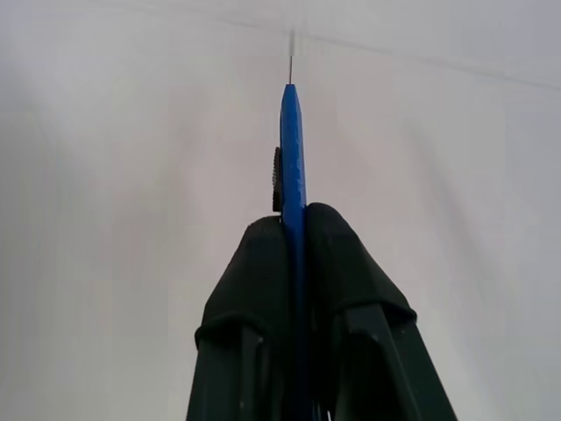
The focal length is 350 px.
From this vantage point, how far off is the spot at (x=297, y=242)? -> Roughly 7.9 centimetres from the viewpoint.
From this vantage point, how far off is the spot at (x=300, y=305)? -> Roughly 7.0 centimetres from the viewpoint.
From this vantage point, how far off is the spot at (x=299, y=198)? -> Roughly 8.6 centimetres from the viewpoint.
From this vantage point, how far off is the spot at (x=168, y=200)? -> Roughly 19.0 centimetres from the viewpoint.
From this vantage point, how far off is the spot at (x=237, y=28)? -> Roughly 27.3 centimetres from the viewpoint.
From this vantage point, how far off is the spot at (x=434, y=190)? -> Roughly 21.8 centimetres from the viewpoint.
